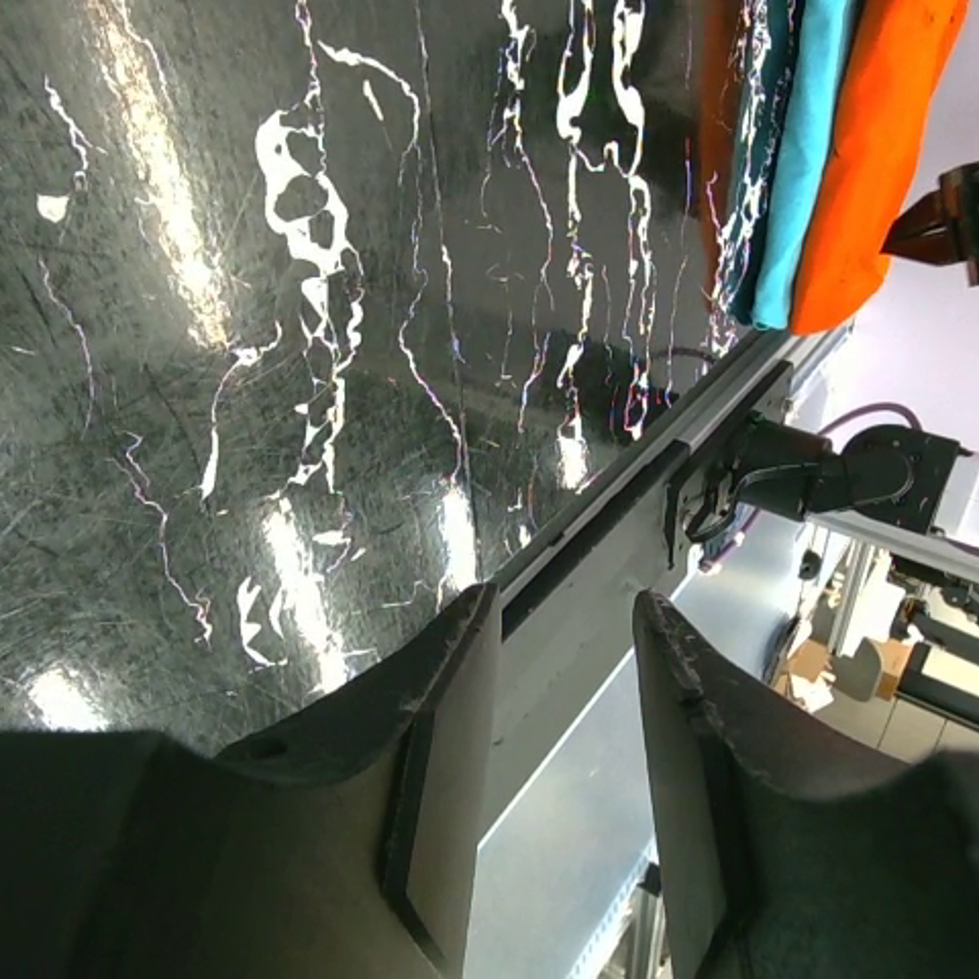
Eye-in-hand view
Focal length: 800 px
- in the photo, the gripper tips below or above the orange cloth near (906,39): below
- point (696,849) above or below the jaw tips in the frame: below
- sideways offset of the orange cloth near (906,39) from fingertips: 18 centimeters right
